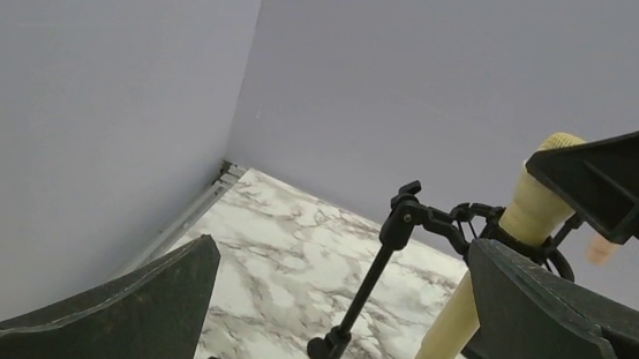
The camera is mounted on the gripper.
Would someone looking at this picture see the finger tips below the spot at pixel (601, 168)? Yes.
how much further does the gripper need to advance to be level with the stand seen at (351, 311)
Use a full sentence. Counting only the direction the gripper points, the stand seen at (351, 311) is ahead of the jaw tips by 86mm.
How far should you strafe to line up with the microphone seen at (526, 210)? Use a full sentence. The side offset from the fingertips to the microphone seen at (526, 210) works out to 114mm to the right.
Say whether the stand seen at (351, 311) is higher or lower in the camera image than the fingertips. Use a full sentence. In the camera image, the stand seen at (351, 311) appears lower than the fingertips.
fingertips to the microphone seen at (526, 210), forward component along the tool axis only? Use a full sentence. Only counting the approach direction, the microphone seen at (526, 210) is forward of the fingertip plane by 103mm.
